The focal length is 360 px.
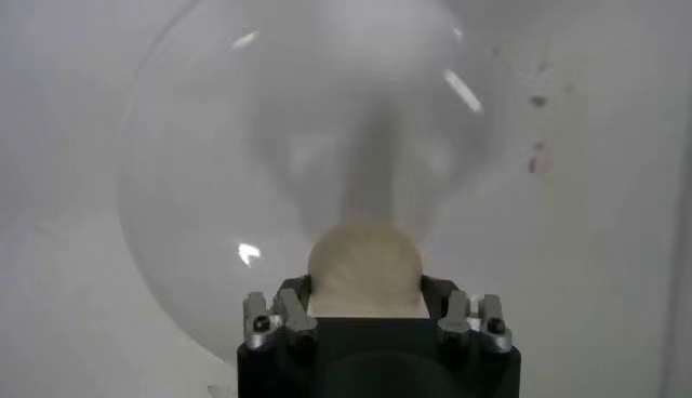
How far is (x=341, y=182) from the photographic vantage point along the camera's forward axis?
0.292 meters

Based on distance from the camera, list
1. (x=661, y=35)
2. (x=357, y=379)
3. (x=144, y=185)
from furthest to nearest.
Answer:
1. (x=661, y=35)
2. (x=144, y=185)
3. (x=357, y=379)

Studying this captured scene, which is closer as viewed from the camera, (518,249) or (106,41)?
(106,41)

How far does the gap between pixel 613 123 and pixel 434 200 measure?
179 millimetres

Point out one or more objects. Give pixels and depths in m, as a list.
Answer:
- plate (216, 162): 0.277 m

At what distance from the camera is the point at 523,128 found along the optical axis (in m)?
0.305

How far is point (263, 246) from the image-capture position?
28.8 centimetres

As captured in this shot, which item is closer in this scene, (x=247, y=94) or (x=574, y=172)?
(x=247, y=94)

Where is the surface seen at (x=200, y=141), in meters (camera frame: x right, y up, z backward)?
(-0.116, 0.046, -0.273)

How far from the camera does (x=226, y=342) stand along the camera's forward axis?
0.903 ft

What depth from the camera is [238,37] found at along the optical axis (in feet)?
0.864

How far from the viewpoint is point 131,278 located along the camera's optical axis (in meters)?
0.283

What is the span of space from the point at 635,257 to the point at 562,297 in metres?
0.080

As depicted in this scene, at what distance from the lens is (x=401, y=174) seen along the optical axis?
298 mm

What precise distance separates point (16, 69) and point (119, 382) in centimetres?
25.6

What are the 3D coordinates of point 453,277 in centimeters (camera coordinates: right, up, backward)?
(9.1, -6.7, -31.0)

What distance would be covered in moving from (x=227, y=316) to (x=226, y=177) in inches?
4.29

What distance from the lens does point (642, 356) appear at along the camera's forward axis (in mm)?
339
